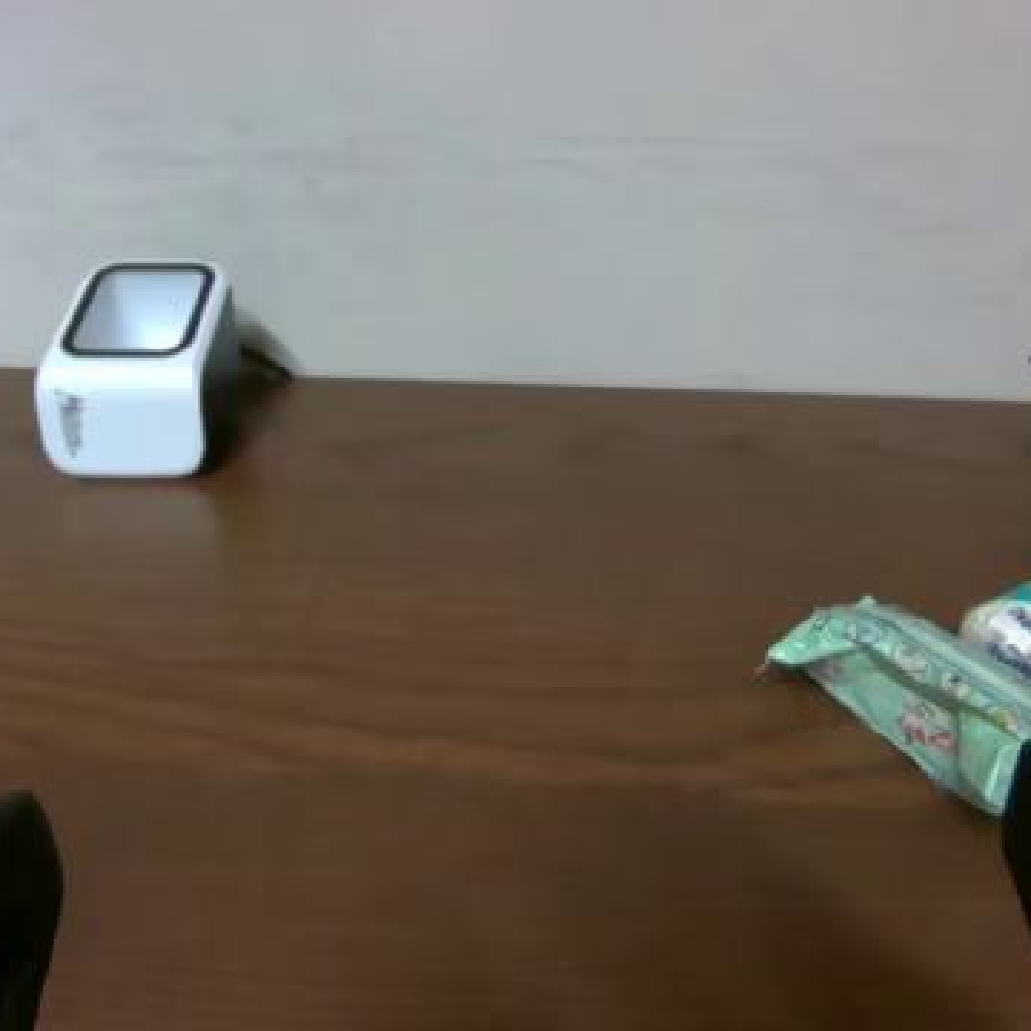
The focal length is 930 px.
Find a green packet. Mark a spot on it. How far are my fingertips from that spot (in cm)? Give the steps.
Where the fingertips would meet: at (502, 853), depth: about 9.5 cm
Green packet: at (909, 677), depth: about 30.9 cm
Ahead = object depth - fingertip depth = 30.9 - 9.5 = 21.4 cm
Right of the fingertips: about 13.5 cm
Down from the fingertips: about 2.0 cm
Straight-line distance = sqrt(ahead^2 + right^2 + down^2) = sqrt(21.4^2 + 13.5^2 + 2.0^2) = 25.4 cm
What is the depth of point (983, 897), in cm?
27.8
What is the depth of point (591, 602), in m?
0.406
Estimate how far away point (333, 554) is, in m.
0.440
